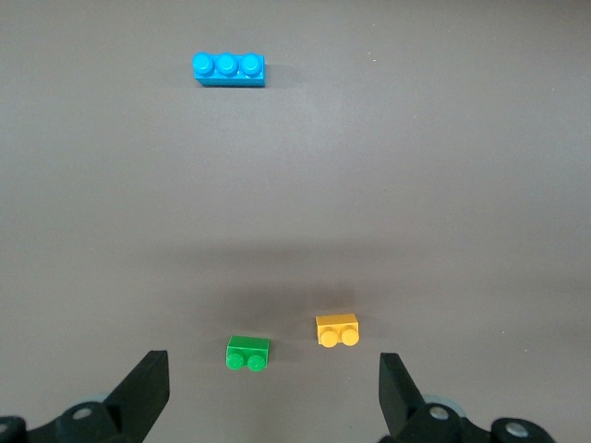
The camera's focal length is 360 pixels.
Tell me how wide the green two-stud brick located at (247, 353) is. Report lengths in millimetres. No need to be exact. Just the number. 63
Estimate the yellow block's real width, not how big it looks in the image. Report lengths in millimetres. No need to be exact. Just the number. 63
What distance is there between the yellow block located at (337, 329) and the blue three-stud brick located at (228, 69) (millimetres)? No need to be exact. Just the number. 400
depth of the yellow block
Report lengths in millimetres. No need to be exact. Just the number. 541
